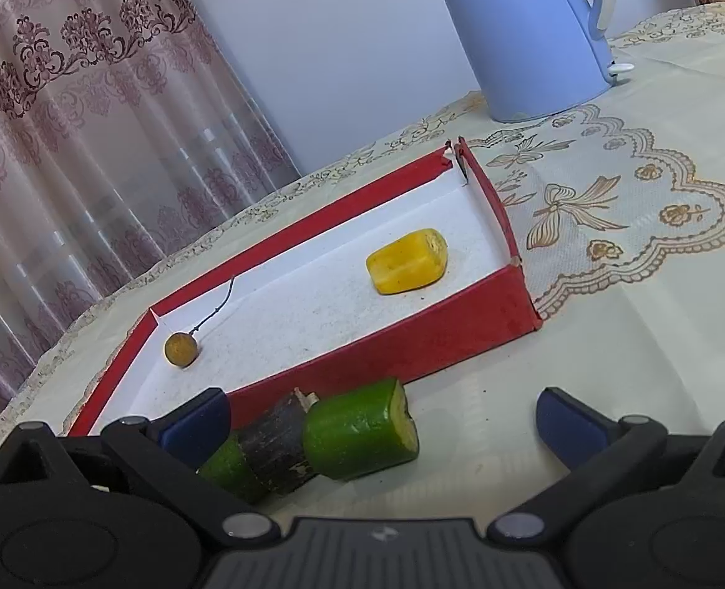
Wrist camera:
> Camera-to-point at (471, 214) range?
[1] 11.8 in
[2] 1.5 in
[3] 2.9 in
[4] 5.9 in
[1] 11.8 in
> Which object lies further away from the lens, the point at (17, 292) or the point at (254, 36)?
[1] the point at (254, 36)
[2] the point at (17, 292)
[1] the point at (254, 36)
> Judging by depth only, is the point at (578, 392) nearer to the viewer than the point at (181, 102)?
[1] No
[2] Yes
[2] Yes
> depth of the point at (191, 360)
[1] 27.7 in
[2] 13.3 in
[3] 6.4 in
[2] 13.3 in
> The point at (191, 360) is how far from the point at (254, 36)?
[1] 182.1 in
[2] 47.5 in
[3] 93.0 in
[2] 47.5 in
